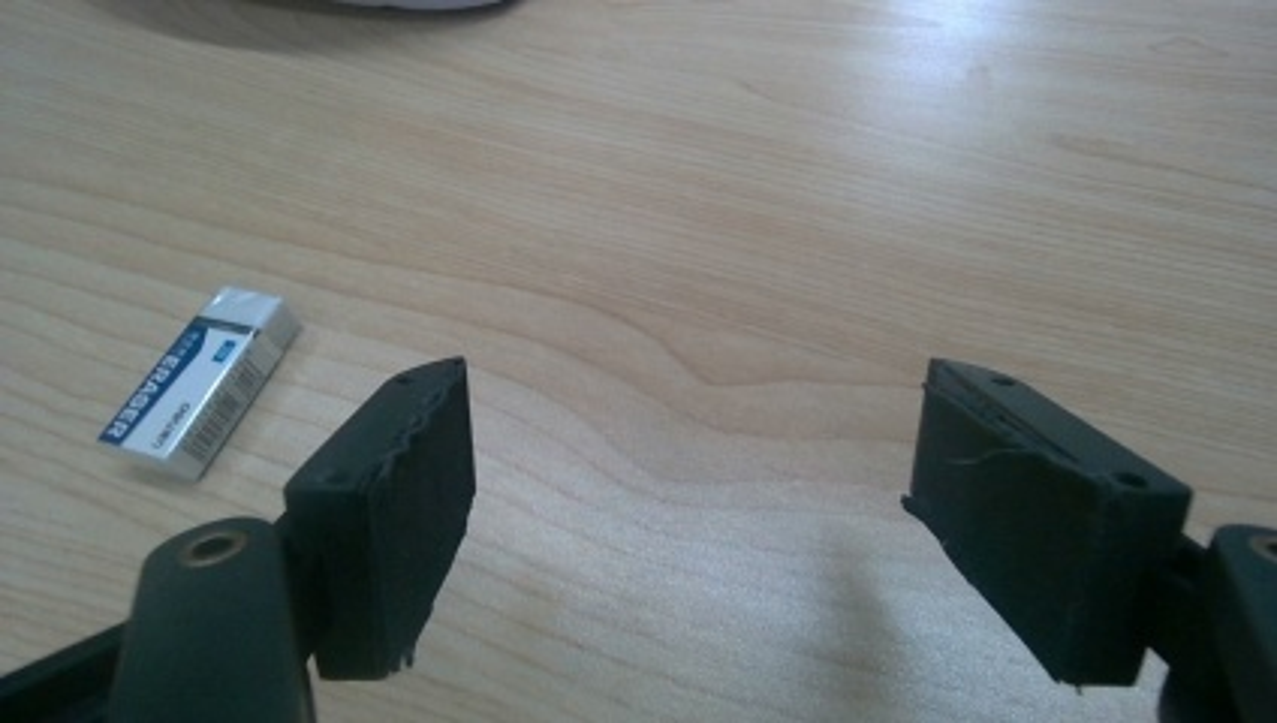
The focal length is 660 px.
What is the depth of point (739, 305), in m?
0.157
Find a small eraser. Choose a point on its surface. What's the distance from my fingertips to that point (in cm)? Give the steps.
Where the fingertips would meet: pixel (689, 398), depth: about 11.2 cm
Small eraser: pixel (200, 378), depth: about 13.9 cm
Ahead = object depth - fingertip depth = 13.9 - 11.2 = 2.7 cm
Right of the fingertips: about -10.2 cm
Down from the fingertips: about -0.3 cm
Distance = sqrt(ahead^2 + right^2 + down^2) = sqrt(2.7^2 + (-10.2)^2 + (-0.3)^2) = 10.6 cm
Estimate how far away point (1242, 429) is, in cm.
13.3
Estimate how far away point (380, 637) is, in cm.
6.8
